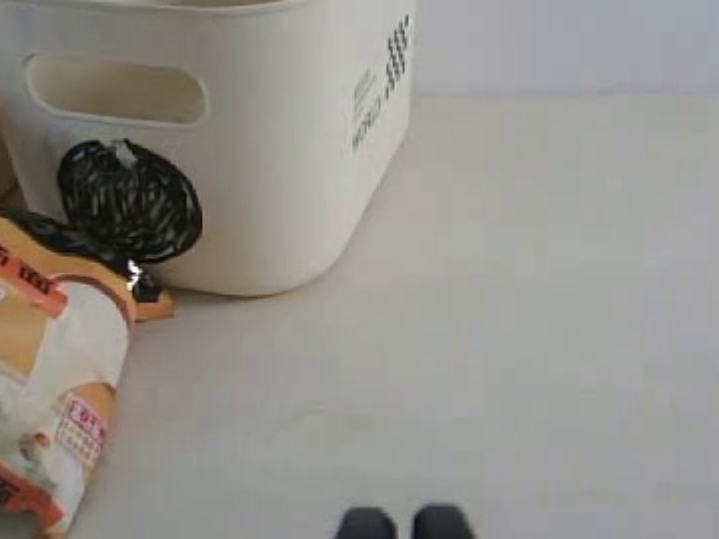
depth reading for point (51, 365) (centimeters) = 36.2
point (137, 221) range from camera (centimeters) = 44.8
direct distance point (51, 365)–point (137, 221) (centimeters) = 10.3
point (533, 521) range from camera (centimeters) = 34.7
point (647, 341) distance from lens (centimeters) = 43.2
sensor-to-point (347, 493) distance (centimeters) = 36.2
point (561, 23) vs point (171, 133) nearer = point (171, 133)
